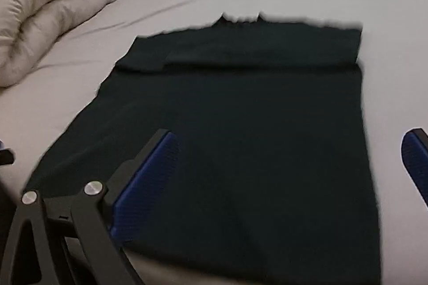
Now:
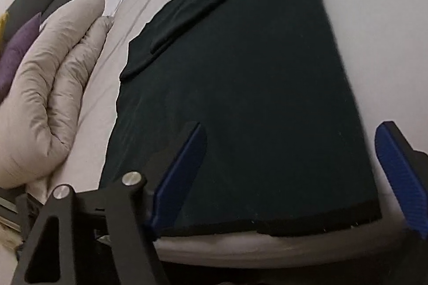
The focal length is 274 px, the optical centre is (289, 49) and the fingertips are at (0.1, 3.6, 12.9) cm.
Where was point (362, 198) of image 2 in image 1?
[364, 279]
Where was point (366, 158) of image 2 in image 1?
[377, 252]
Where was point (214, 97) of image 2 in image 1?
[224, 152]
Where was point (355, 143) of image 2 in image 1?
[371, 239]
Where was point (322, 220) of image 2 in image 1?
out of view
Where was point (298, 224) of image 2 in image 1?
out of view
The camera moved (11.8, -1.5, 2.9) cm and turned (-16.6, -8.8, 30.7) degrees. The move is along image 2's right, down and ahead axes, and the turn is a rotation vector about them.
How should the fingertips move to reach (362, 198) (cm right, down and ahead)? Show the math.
In image 1: (364, 279)
Lens distortion: too large to triangulate
Depth by eye ≈ 14.7 cm
Right of the camera ≈ 4.5 cm
Down from the camera ≈ 9.2 cm
From the fingertips = (right, down, depth) - fingertips = (4.5, 9.2, 14.7) - (0.1, 3.6, 12.9) = (4.4, 5.6, 1.8) cm
Would the fingertips close on that exact spot? no
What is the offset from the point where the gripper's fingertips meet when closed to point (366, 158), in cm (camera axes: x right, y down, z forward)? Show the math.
In image 1: (377, 252)
Lens distortion: too large to triangulate
Depth by eye ≈ 16.4 cm
Right of the camera ≈ 5.0 cm
Down from the camera ≈ 7.1 cm
From the fingertips = (right, down, depth) - fingertips = (5.0, 7.1, 16.4) - (0.1, 3.6, 12.9) = (4.9, 3.5, 3.5) cm
Would the fingertips close on that exact spot? no
